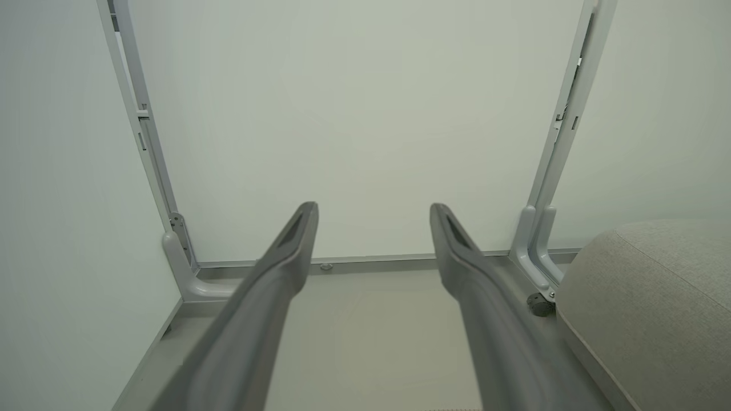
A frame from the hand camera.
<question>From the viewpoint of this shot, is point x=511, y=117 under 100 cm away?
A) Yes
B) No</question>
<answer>A)</answer>
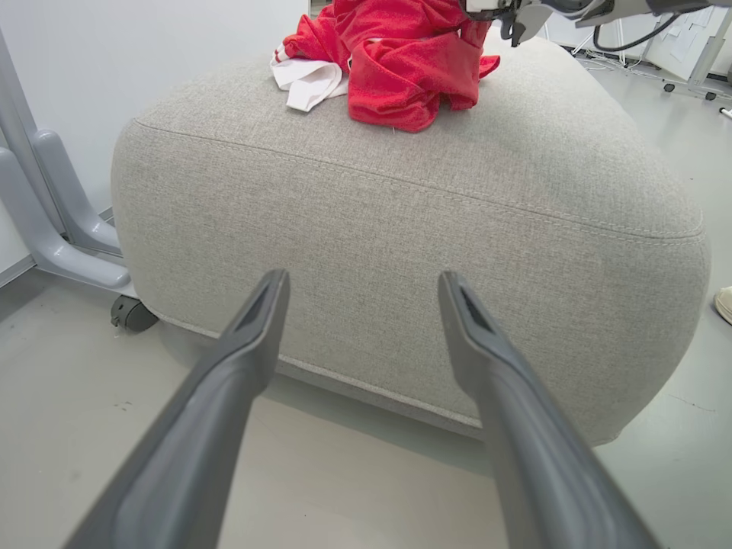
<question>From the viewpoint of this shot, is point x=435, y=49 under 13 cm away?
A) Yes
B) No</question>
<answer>B)</answer>
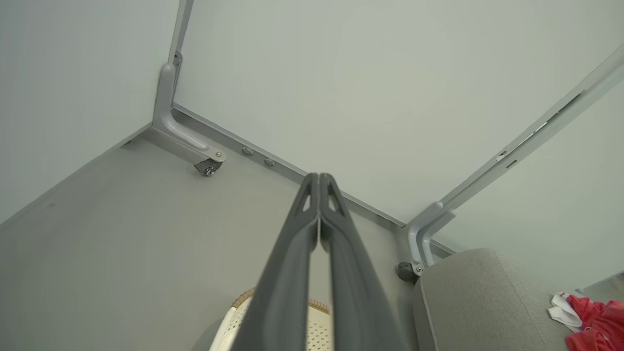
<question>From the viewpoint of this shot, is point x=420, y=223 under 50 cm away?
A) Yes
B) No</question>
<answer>B)</answer>
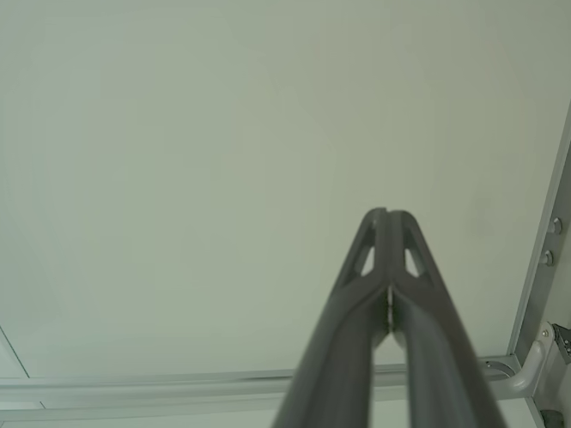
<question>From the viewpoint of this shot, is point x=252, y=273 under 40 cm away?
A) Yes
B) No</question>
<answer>B)</answer>
